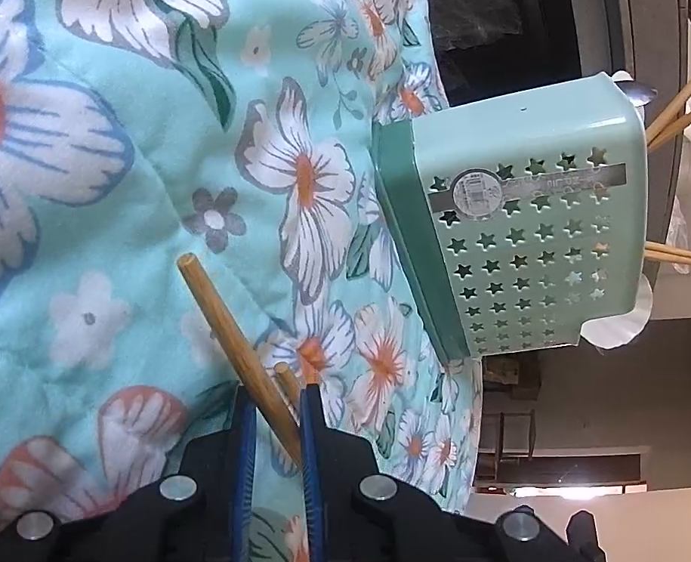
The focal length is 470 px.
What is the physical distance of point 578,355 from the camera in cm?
433.3

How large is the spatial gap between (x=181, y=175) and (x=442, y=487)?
1.050ft

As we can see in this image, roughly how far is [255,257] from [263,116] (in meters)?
0.043

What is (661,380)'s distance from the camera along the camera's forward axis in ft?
12.885

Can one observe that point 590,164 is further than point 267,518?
Yes

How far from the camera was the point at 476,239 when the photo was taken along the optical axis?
0.782ft

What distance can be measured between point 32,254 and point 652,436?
17.157 feet

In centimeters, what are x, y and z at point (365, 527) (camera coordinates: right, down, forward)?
(0.4, 4.1, 7.0)

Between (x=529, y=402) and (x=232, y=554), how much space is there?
486.6 cm

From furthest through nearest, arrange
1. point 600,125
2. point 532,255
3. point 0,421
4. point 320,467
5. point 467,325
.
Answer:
point 467,325, point 532,255, point 600,125, point 320,467, point 0,421

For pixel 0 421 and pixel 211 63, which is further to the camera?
pixel 211 63

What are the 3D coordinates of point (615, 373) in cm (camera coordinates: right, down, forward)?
(283.1, 92.4, 415.5)

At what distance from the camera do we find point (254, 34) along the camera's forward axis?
0.124 metres

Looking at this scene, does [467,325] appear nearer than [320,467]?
No

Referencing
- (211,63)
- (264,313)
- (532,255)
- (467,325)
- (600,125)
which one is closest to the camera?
(211,63)

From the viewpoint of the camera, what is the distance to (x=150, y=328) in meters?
0.089

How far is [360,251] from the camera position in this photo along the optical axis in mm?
191

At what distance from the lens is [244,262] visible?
0.121 m

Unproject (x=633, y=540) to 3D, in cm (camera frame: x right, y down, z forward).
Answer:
(163.0, 137.0, 187.5)

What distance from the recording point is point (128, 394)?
0.082m

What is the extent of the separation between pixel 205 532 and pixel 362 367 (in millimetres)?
130

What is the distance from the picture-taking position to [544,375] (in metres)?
4.415

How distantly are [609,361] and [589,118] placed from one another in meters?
4.891
